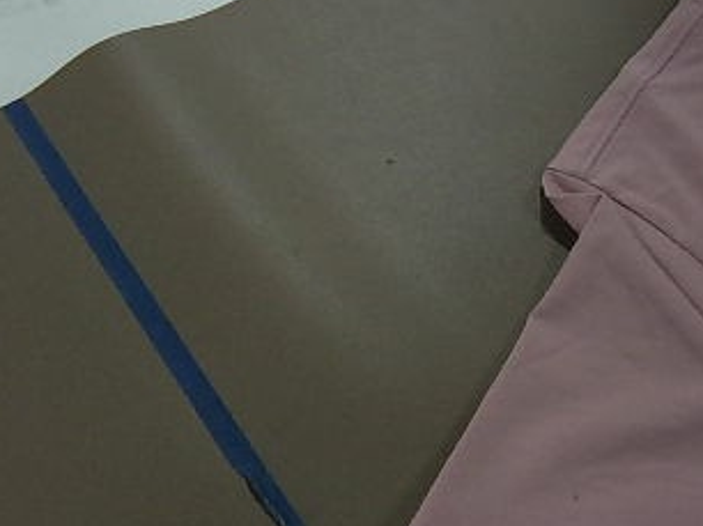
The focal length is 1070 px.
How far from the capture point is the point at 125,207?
0.444 m

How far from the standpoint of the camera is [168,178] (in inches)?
17.76

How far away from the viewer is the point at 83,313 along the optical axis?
419mm

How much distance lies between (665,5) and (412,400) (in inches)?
9.54

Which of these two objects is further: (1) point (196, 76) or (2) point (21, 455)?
(1) point (196, 76)

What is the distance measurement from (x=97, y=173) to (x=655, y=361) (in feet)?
0.788

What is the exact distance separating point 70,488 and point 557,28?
29.7 centimetres

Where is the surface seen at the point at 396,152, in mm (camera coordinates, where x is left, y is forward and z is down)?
(-19, 461, -48)

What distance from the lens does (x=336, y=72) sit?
1.581 feet

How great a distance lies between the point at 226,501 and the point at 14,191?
0.527 ft

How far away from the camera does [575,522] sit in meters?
0.380

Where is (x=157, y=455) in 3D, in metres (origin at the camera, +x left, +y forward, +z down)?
(0.070, 0.392, 0.069)

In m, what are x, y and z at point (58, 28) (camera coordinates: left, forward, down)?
(0.170, 0.626, -0.137)

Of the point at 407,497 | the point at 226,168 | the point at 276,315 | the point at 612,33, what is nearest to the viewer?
the point at 407,497

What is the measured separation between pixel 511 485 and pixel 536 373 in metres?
0.046

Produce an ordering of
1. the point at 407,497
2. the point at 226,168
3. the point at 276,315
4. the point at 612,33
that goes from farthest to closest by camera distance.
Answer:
the point at 612,33
the point at 226,168
the point at 276,315
the point at 407,497

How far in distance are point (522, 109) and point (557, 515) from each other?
0.605 ft

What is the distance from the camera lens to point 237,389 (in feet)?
1.328

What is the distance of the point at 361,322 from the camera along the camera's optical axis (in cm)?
42.0

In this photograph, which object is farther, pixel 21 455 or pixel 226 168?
pixel 226 168

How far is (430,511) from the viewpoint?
38.1 centimetres

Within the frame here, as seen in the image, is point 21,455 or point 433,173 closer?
point 21,455

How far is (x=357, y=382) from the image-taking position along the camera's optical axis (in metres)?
0.407
